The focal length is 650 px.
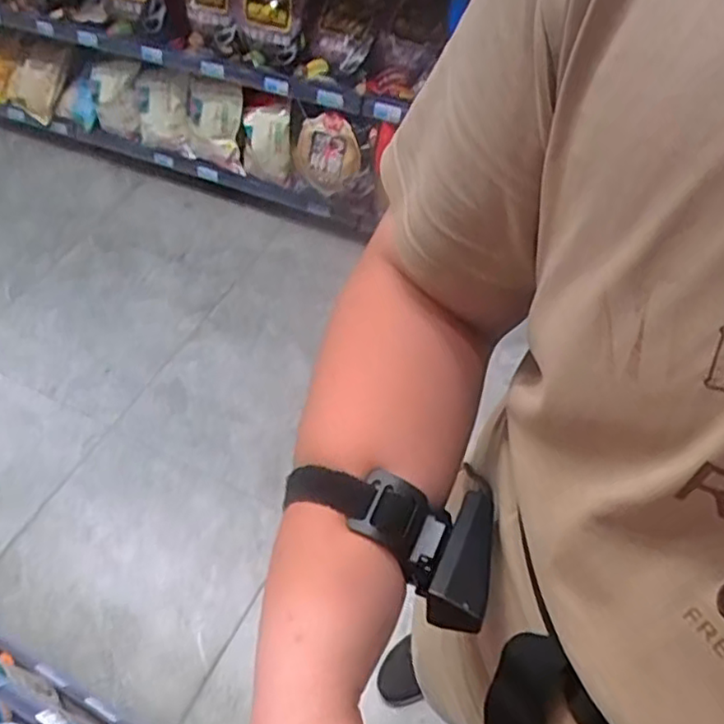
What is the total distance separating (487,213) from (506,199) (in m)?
0.014

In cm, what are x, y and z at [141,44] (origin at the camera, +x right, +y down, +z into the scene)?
(-61.6, -89.0, 181.5)

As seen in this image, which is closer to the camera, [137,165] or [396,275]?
[396,275]

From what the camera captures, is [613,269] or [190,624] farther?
[190,624]

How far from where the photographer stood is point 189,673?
1375 mm

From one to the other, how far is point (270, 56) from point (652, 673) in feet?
5.864

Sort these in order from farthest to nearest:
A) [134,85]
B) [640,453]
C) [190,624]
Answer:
[134,85]
[190,624]
[640,453]

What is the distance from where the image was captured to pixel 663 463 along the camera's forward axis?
9.18 inches

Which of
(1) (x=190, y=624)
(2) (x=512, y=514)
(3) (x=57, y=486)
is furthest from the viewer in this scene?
(3) (x=57, y=486)

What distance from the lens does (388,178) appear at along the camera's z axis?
0.378 meters

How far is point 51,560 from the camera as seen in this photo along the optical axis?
154.6 cm

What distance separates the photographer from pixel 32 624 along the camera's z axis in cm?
141.1

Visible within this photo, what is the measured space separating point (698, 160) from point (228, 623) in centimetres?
147.0

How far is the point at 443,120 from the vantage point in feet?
1.050

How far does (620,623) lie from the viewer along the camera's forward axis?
0.861 feet

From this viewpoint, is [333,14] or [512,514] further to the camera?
[333,14]

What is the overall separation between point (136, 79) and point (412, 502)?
6.709ft

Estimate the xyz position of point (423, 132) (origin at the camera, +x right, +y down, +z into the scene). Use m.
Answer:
(0.033, -0.122, 0.344)

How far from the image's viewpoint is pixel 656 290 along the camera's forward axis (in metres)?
0.218

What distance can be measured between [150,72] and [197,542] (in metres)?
1.355

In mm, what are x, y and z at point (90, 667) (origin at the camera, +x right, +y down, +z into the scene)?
(-570, 643, 1363)

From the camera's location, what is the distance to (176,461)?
171.8 cm

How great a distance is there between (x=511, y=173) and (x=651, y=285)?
0.297 feet
